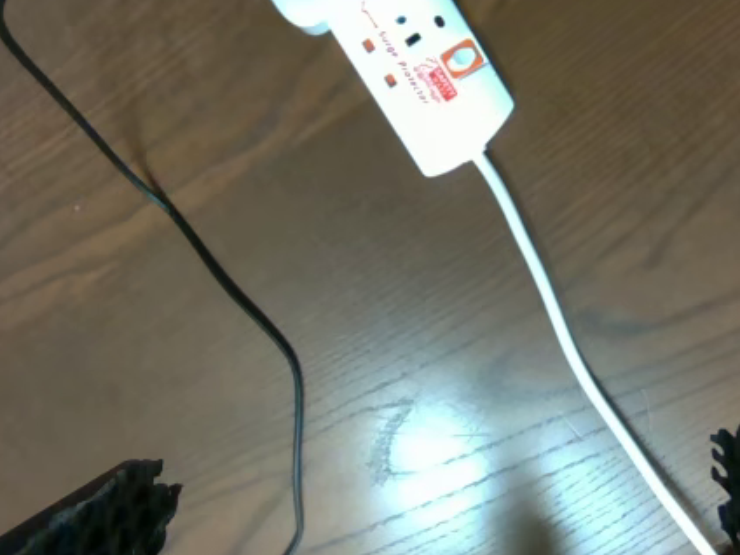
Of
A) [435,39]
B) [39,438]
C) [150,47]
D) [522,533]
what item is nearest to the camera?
[435,39]

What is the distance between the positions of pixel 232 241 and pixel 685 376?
30.0 cm

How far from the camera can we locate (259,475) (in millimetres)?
399

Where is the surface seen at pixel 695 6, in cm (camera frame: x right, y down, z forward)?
(18.4, -15.4, 30.4)

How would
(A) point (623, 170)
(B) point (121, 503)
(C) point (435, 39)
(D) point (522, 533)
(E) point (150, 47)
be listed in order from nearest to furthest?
1. (B) point (121, 503)
2. (C) point (435, 39)
3. (A) point (623, 170)
4. (E) point (150, 47)
5. (D) point (522, 533)

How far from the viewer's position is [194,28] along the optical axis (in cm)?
34.9

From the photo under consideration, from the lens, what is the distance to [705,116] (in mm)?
313

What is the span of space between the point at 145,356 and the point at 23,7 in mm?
227

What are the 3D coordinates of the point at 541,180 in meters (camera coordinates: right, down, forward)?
(0.104, -0.058, 0.334)

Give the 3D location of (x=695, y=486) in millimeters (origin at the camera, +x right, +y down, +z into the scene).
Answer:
(215, 138, 353)

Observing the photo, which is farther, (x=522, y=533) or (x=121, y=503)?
(x=522, y=533)

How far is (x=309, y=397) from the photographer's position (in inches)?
15.04

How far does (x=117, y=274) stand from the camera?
15.19 inches

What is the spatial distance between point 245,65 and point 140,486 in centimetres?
30.2

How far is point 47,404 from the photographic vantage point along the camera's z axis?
0.413 meters

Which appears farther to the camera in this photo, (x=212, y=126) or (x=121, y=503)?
(x=212, y=126)

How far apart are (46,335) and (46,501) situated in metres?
0.126

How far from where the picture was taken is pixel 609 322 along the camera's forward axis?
13.50 inches

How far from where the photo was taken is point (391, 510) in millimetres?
389

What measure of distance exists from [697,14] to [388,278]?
23.6 cm

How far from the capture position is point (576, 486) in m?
0.366

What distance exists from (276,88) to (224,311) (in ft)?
0.477
